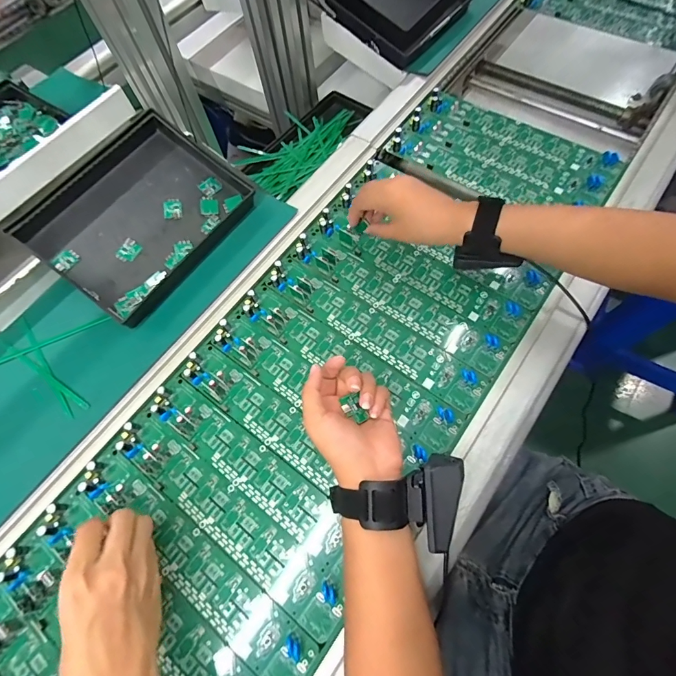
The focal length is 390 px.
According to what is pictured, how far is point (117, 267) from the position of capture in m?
0.462

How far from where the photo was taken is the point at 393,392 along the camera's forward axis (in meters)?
0.410

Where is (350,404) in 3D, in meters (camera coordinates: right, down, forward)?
(0.011, 0.060, 0.355)

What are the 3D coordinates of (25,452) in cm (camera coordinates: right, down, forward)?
(-32.6, 11.9, 40.7)

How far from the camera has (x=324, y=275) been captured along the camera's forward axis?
477mm

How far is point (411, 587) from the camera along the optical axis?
0.947ft

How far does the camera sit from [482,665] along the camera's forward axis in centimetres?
41.0

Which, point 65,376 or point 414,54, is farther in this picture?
point 414,54

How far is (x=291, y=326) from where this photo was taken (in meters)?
0.451

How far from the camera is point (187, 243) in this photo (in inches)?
18.92

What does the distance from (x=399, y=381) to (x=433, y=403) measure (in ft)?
0.135

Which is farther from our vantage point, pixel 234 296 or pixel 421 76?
pixel 421 76

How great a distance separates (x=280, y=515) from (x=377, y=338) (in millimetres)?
205

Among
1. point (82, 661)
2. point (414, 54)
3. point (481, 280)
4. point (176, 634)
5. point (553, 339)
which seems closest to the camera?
point (82, 661)

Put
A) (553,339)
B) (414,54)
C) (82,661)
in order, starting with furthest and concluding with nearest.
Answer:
(414,54) > (553,339) > (82,661)

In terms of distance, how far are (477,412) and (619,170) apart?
37.6 centimetres

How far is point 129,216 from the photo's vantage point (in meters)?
0.483

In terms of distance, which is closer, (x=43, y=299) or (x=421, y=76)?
(x=43, y=299)

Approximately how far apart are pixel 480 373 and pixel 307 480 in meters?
0.208

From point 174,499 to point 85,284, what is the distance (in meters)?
0.265

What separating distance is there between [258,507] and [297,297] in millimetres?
232

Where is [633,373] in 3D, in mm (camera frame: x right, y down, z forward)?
(771, 94, 1018)

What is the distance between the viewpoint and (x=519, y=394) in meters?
0.385
